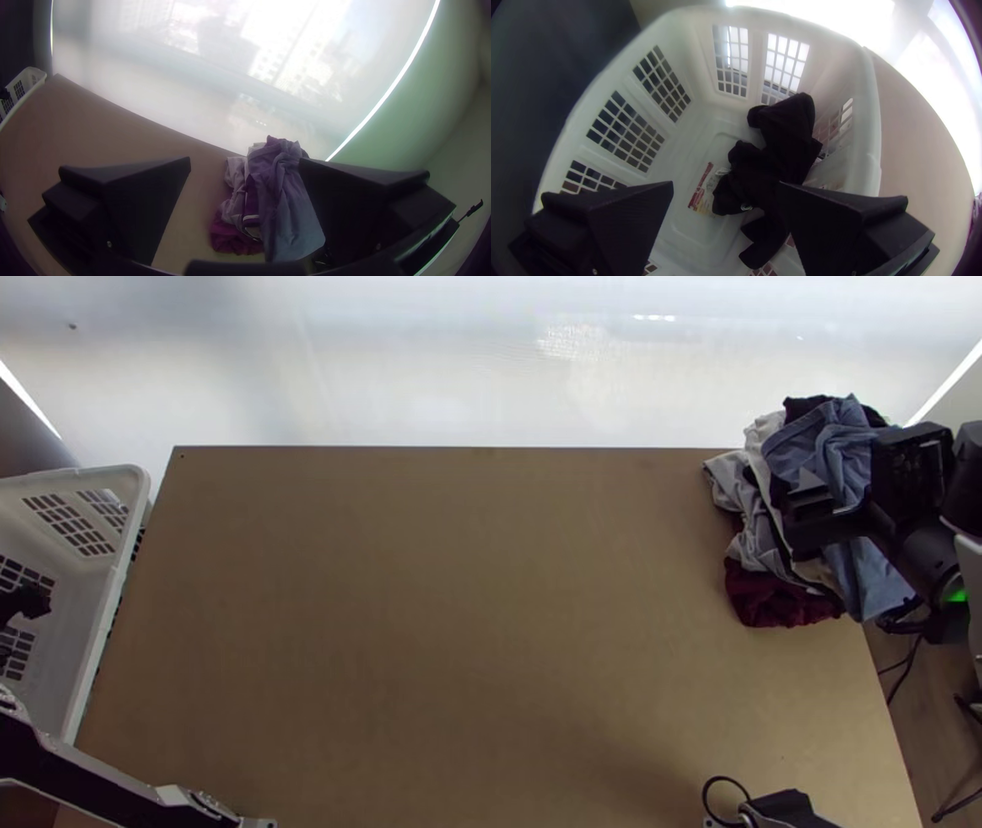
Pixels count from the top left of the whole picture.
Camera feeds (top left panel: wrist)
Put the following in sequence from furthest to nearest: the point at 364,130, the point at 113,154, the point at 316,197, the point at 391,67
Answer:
1. the point at 364,130
2. the point at 391,67
3. the point at 113,154
4. the point at 316,197

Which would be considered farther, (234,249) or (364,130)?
(364,130)

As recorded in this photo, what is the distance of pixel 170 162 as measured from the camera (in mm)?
81

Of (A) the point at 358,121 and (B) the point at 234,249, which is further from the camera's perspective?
(A) the point at 358,121

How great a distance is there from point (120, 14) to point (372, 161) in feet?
4.400

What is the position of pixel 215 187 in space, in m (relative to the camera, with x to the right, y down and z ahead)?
(-0.096, 0.220, 0.516)

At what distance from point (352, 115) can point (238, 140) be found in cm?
50.4

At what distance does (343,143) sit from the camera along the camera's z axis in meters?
0.753

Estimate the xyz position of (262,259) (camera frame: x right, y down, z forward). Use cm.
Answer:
(4.8, 41.1, 38.2)

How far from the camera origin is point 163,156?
0.514 meters

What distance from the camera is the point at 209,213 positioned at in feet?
1.450

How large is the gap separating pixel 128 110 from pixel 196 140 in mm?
304

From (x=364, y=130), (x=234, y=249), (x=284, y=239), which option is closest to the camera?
(x=284, y=239)

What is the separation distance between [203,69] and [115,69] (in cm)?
44.3

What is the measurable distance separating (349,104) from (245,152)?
470 mm

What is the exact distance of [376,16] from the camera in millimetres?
411

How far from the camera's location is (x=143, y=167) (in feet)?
0.204

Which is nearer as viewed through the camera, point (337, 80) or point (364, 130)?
point (337, 80)

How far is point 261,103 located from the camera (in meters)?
0.669

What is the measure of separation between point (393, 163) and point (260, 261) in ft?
2.866

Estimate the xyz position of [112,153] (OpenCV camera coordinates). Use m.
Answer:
(-0.422, 0.114, 0.431)

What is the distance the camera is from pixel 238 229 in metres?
0.386

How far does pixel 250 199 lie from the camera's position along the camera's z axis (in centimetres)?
38.9
